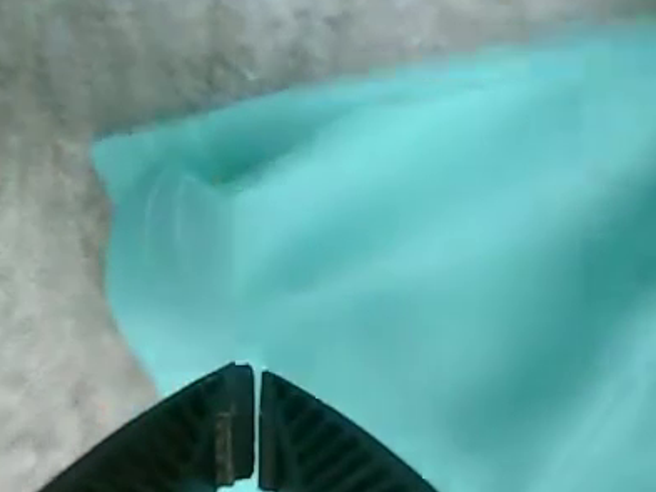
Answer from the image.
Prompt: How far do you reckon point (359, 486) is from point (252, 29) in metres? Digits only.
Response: 0.065

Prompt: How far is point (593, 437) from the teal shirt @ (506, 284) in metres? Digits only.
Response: 0.042

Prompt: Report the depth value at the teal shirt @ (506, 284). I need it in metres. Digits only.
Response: 0.126

